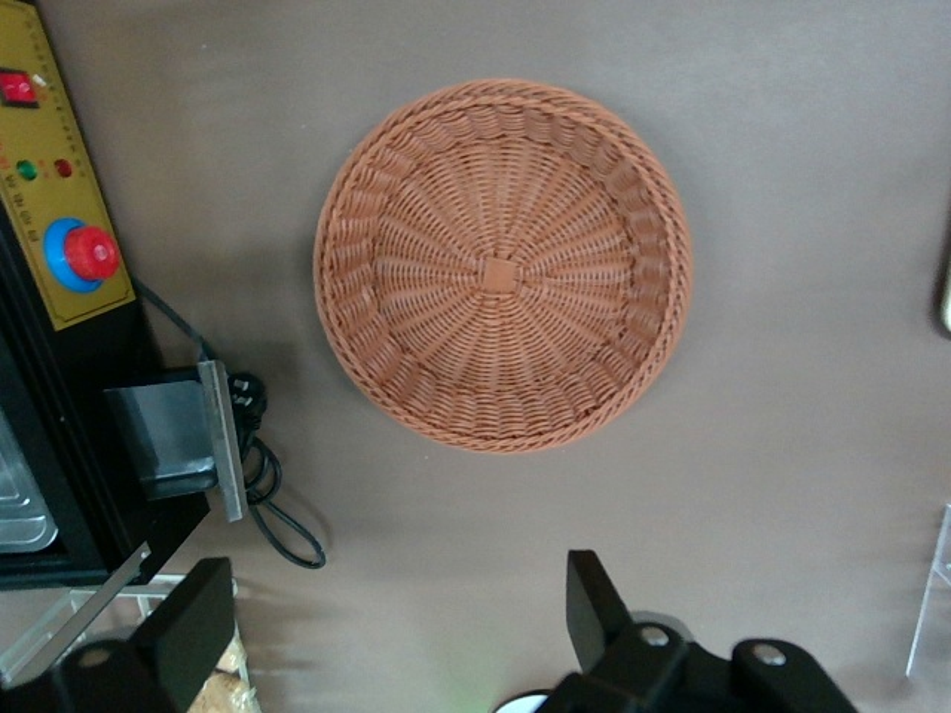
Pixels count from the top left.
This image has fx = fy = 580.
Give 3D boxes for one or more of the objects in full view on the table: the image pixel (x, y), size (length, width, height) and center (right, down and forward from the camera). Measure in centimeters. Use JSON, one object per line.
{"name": "round wicker basket", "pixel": [500, 265], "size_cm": [28.1, 28.0, 5.9], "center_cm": [1.9, -6.4, 47.2]}

